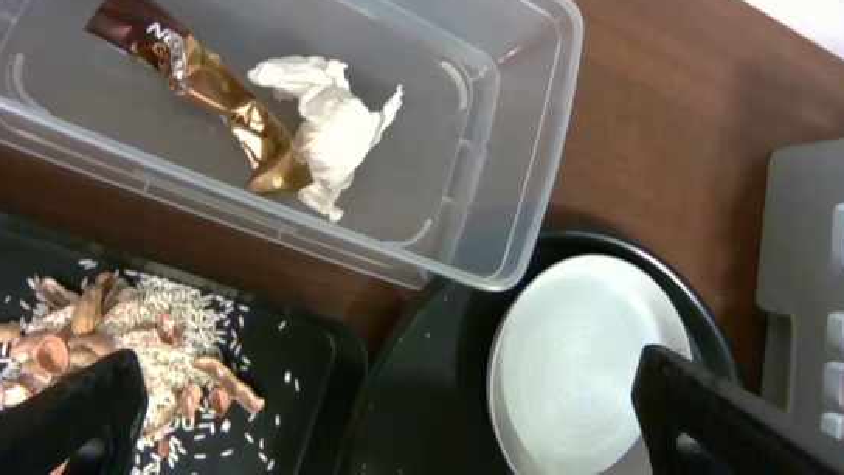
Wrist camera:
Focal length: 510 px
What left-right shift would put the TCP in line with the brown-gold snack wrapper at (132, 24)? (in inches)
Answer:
left by 5.6
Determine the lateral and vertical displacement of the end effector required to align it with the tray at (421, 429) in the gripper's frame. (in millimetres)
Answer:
right by 19, down by 222
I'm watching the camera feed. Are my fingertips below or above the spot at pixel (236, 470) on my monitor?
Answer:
above
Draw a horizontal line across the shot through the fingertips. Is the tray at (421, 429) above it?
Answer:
no
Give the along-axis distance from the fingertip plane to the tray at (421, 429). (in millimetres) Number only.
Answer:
168
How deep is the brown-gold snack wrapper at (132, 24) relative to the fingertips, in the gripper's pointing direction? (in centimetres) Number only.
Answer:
21.8
